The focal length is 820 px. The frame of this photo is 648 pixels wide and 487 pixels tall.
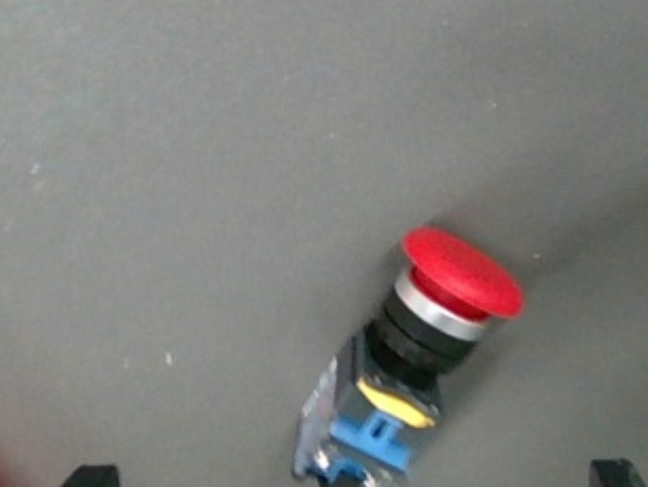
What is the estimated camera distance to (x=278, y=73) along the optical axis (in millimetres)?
235

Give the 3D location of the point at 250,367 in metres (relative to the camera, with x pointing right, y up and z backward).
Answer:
(-0.022, -0.039, -0.264)

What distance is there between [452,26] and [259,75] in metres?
0.057

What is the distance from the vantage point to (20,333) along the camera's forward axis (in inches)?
10.38

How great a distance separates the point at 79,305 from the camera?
0.853 ft

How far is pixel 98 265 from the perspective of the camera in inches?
10.07

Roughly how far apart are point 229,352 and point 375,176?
0.238ft

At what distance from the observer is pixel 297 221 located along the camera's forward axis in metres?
0.249

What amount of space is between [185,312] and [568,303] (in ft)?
0.390

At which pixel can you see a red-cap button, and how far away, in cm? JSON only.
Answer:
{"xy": [405, 380], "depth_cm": 23.7}

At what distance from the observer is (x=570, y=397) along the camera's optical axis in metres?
0.262

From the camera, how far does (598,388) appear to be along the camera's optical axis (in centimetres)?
26.1

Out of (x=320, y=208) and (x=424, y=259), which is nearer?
(x=424, y=259)

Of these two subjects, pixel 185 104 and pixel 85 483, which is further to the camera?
pixel 185 104

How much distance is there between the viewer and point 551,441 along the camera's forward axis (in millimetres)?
267

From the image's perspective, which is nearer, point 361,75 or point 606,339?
point 361,75

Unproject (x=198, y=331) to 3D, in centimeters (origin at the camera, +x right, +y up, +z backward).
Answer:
(-3.8, -2.7, -26.1)
